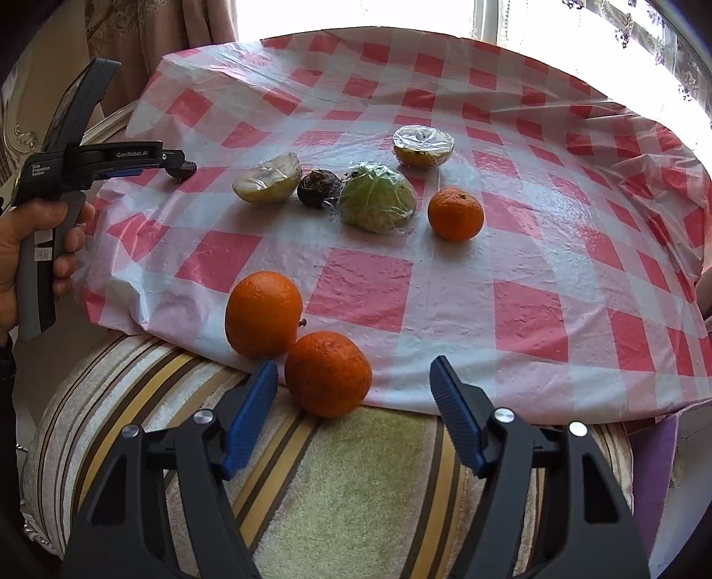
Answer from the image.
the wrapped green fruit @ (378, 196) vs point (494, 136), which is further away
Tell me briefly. Point (494, 136), I'd say.
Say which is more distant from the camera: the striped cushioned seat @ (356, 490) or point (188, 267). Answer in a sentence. Point (188, 267) is the farther one.
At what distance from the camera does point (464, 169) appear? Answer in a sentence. I'd estimate 0.261 m.
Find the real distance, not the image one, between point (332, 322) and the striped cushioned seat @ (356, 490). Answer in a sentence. It's about 0.091 m.
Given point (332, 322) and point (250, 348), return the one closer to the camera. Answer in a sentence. It looks like point (250, 348) is nearer.
